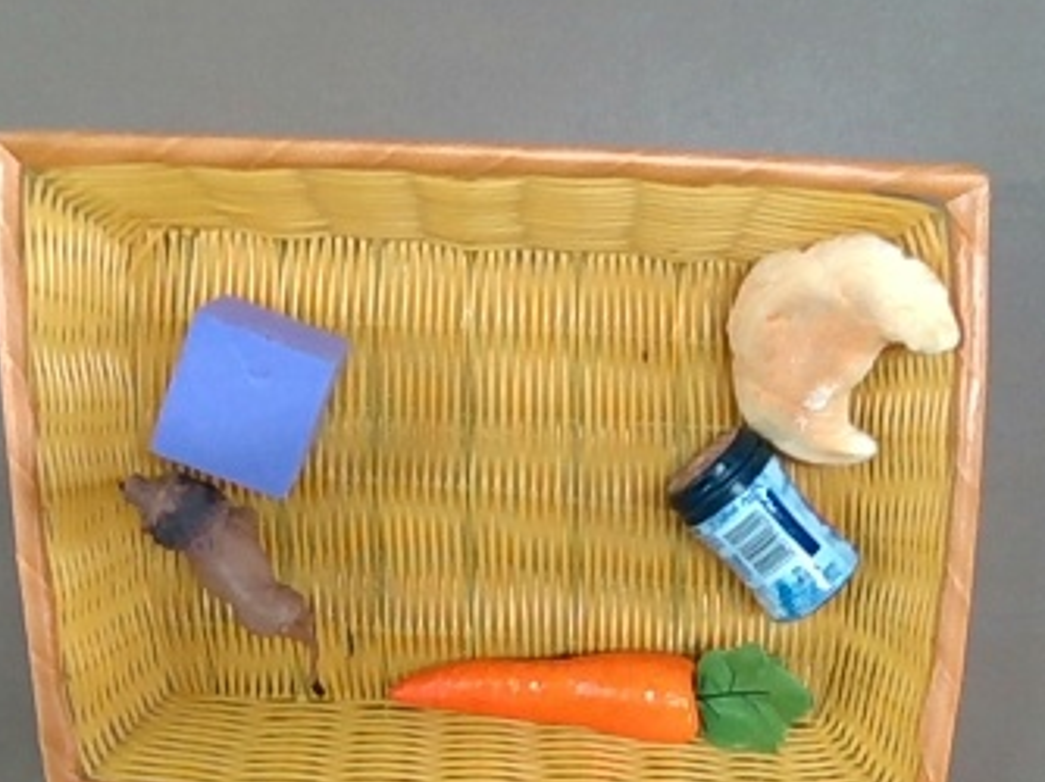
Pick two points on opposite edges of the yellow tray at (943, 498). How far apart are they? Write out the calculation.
Physical size ≈ 39.4 cm
Opposite edges: (11, 474), (977, 509)
Size in the image = √((977 - 11)² + (509 - 474)²) = 967 px
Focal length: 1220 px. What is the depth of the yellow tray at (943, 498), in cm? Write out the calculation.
Distance from the camera = focal length × physical size / size in the image = 1220 × 39.4 / 967 = 49.7 cm
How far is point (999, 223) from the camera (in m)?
0.526
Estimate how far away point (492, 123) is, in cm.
52.2
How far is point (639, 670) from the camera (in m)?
0.548
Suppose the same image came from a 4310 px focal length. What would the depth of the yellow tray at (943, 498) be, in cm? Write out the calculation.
Distance from the camera = focal length × physical size / size in the image = 4310 × 39.4 / 967 = 175.6 cm
